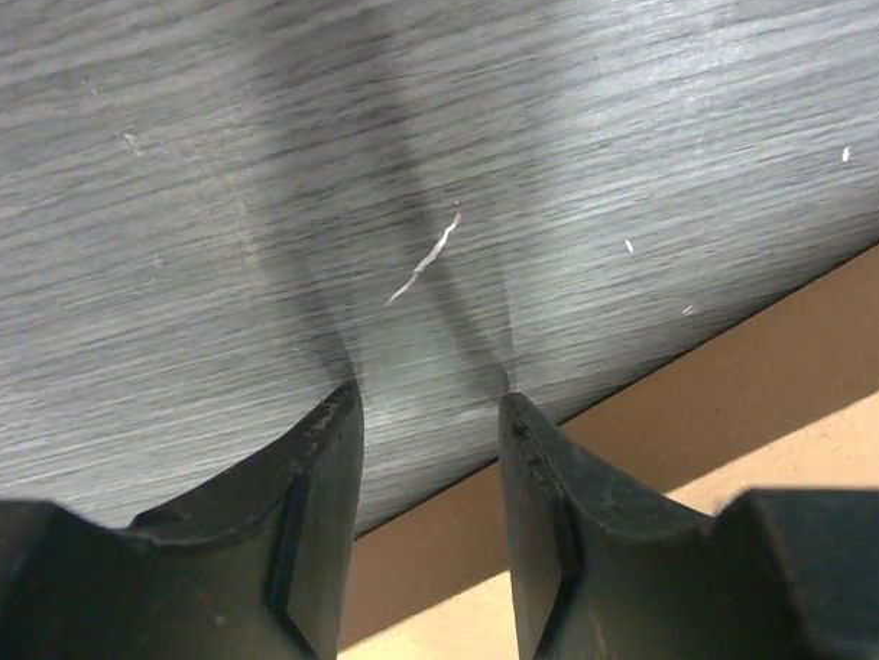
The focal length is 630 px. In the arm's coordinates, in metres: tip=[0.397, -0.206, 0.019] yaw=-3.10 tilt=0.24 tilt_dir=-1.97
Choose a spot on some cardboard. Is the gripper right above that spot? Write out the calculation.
Cardboard: at (873, 387)
Where the gripper would land: (427, 391)
Error right in the picture ≈ 0.089 m
Error up in the picture ≈ 0.018 m
Picture right, in the arm's axes = (cos(yaw), sin(yaw)) = (cos(-3.10), sin(-3.10)) = (-0.999, -0.042)
Picture up, in the arm's axes = (-sin(yaw), cos(yaw)) = (0.042, -0.999)
Move = error right × picture right + error up × picture up = 0.089 × (-0.999, -0.042) + 0.018 × (0.042, -0.999) = (-0.088, -0.022) m
New position = tip + move = (0.397, -0.206) + (-0.088, -0.022) = (0.309, -0.228) m
Distance to move = √((-0.088)² + (-0.022)²) = 0.091 m
Lined up (within 0.02 m)? 0.091 ≥ 0.02, so no
